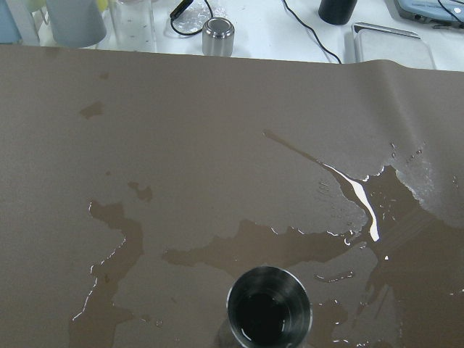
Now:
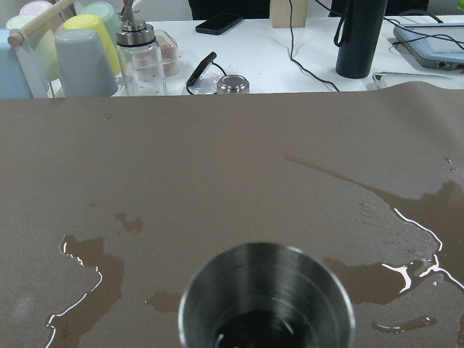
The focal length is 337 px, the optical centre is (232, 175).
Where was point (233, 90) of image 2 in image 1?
[218, 37]
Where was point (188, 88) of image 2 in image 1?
[173, 22]
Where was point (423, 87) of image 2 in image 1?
[389, 66]
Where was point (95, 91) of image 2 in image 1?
[85, 37]
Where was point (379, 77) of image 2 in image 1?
[357, 29]
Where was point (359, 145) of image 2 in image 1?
[327, 125]
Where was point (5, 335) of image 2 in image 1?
[62, 280]
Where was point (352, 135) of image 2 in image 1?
[322, 114]
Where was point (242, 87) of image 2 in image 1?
[228, 34]
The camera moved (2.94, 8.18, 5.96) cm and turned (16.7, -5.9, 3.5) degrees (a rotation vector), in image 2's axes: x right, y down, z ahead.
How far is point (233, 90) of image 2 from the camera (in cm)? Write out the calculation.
Match in image 1: (218, 37)
Lens distortion: small
With the camera's turn undone = (218, 37) rotated by (-16.7, 5.9, -3.5) degrees = (248, 142)
Shift in y = 142 - 90 = 52 px
Pixels from centre = 142 - 175 = -33 px
Depth = (focal length * move down - pixels from centre * move ahead) / shift = (337 * 8.18 - (-33) * 5.96) / 52 = (2756.66 - (-196.68)) / 52 = 2953.34 / 52 = 56.8 cm
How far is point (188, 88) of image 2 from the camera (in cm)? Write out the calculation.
Match in image 1: (173, 22)
Lens distortion: small
With the camera's turn undone = (173, 22) rotated by (-16.7, 5.9, -3.5) degrees = (206, 133)
Shift in y = 133 - 88 = 45 px
Pixels from centre = 133 - 175 = -42 px
Depth = (focal length * move down - pixels from centre * move ahead) / shift = (337 * 8.18 - (-42) * 5.96) / 45 = (2756.66 - (-250.32)) / 45 = 3006.98 / 45 = 66.8 cm
